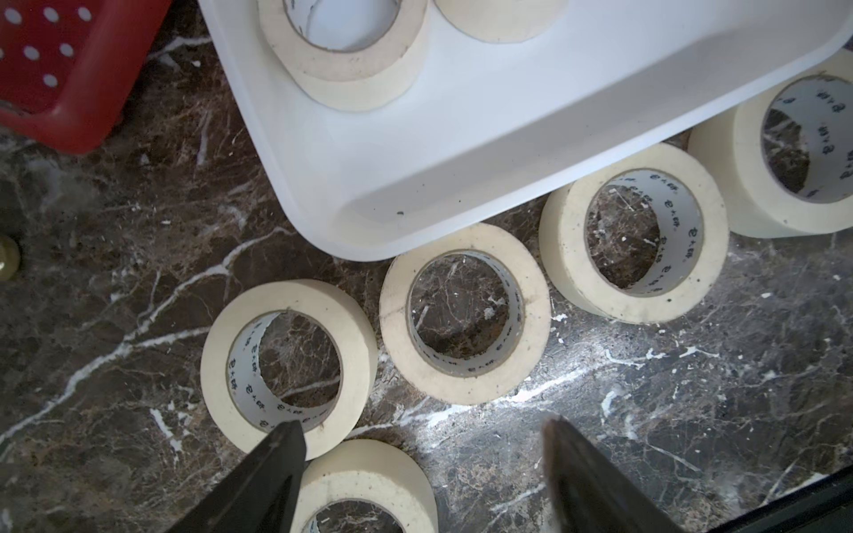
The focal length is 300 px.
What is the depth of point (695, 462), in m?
0.236
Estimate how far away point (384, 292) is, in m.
0.201
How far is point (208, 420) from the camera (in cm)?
23.9
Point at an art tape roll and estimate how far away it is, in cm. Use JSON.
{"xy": [244, 406], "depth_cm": 20.8}
